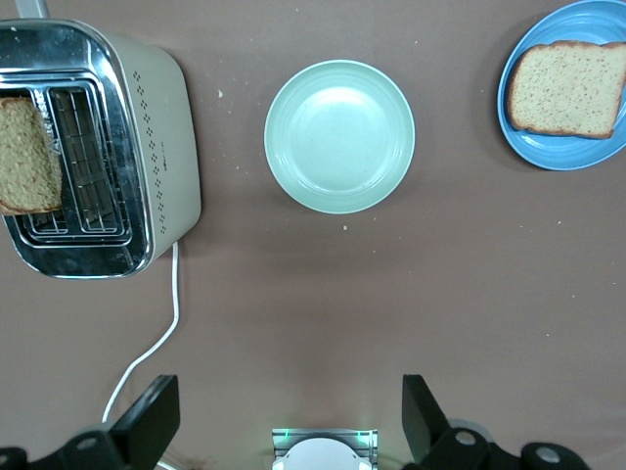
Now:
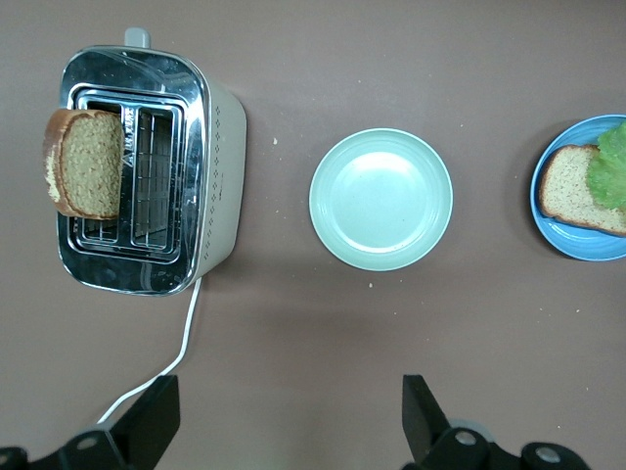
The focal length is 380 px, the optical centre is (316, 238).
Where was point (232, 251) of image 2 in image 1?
[200, 215]
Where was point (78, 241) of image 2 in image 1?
[32, 236]
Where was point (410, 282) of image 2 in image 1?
[384, 219]
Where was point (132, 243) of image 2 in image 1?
[83, 230]
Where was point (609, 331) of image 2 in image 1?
[593, 237]
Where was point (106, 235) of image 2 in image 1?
[60, 225]
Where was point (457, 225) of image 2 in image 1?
[425, 153]
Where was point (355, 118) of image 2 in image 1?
[300, 54]
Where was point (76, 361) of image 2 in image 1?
[82, 340]
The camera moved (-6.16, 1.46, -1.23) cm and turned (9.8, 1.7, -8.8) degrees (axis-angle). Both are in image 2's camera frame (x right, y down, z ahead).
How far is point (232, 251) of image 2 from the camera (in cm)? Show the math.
Match in image 1: (200, 215)
Lens distortion: small
Corrected for the turn = (200, 215) rotated by (-9.8, -1.7, 8.8) degrees = (187, 261)
Disparity in x = 187 - 232 = -45 px
Pixels from centre = 187 - 316 = -129 px
Depth = (focal length * move right - pixels from centre * move ahead) / disparity = (380 * (-6.16) - (-129) * (-1.23)) / (-45) = (-2340.8 - 158.67) / (-45) = -2499.47 / (-45) = 55.5 cm
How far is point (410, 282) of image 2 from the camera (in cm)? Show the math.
Match in image 1: (384, 219)
Lens distortion: small
Corrected for the turn = (384, 219) rotated by (-9.8, -1.7, 8.8) degrees = (370, 294)
Disparity in x = 370 - 410 = -40 px
Pixels from centre = 370 - 316 = 54 px
Depth = (focal length * move right - pixels from centre * move ahead) / disparity = (380 * (-6.16) - 54 * (-1.23)) / (-40) = (-2340.8 - (-66.42)) / (-40) = -2274.38 / (-40) = 56.9 cm
